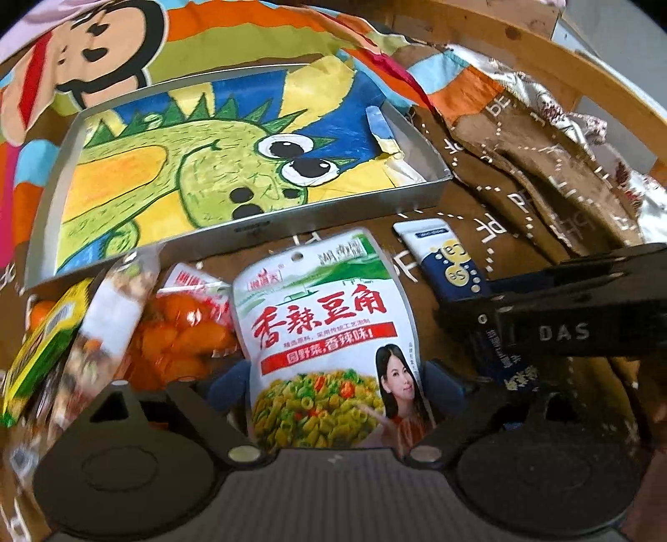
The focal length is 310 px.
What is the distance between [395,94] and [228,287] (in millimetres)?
307

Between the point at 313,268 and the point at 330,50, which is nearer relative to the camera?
the point at 313,268

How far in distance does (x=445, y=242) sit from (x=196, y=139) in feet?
0.852

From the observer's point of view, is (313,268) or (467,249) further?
(467,249)

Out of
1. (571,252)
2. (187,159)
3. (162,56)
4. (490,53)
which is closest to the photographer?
(571,252)

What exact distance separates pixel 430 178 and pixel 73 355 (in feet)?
0.956

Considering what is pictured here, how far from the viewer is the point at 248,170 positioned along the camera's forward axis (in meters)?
0.255

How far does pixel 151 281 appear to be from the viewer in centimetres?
16.2

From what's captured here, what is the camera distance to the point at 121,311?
0.138 metres

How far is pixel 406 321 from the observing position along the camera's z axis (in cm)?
14.4

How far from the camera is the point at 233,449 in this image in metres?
0.060

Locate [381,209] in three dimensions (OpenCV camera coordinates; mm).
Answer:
(35, -62, 233)

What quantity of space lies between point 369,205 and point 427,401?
0.487 feet

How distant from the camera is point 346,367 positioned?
0.418 feet

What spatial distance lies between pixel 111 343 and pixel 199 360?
49 mm

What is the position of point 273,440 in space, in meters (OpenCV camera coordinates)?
(-0.026, 0.062, 0.114)

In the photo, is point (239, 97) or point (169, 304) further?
point (239, 97)

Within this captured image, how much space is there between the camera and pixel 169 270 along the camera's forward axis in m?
0.189

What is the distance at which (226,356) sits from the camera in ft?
0.526

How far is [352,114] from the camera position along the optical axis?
315 mm

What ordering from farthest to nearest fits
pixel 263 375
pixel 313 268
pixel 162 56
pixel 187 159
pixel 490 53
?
pixel 490 53 → pixel 162 56 → pixel 187 159 → pixel 313 268 → pixel 263 375

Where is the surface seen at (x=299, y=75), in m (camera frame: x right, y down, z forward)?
(-0.047, -0.274, 0.325)

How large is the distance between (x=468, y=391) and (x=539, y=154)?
0.277 meters
